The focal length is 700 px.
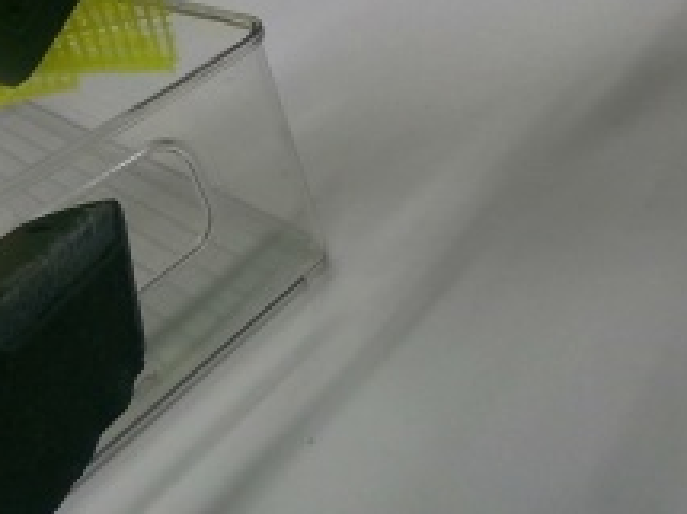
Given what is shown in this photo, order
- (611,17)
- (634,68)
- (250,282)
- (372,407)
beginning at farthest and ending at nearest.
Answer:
(611,17) > (634,68) > (250,282) > (372,407)

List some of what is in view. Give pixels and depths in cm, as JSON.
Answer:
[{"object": "bin", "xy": [263, 148], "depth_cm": 18.2}]

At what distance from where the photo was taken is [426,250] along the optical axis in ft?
0.710

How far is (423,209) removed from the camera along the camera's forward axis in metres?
0.232

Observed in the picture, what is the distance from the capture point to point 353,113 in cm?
28.8

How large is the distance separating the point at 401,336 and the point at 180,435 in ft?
0.209

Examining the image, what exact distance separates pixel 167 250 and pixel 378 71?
6.68 inches

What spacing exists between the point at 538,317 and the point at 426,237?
1.96 inches

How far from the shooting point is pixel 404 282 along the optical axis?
208 millimetres

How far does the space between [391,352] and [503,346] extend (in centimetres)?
3.0

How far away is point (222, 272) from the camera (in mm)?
190

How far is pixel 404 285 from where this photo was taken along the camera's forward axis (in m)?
0.208

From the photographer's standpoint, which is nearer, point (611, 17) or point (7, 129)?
point (611, 17)

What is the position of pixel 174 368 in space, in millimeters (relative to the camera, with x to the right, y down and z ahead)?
(-46, 31, 195)

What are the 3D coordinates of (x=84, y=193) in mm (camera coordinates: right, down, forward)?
(-54, -13, 152)

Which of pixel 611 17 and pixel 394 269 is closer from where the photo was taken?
pixel 394 269

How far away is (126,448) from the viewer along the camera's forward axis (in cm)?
18.7

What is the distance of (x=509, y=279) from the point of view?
199 millimetres
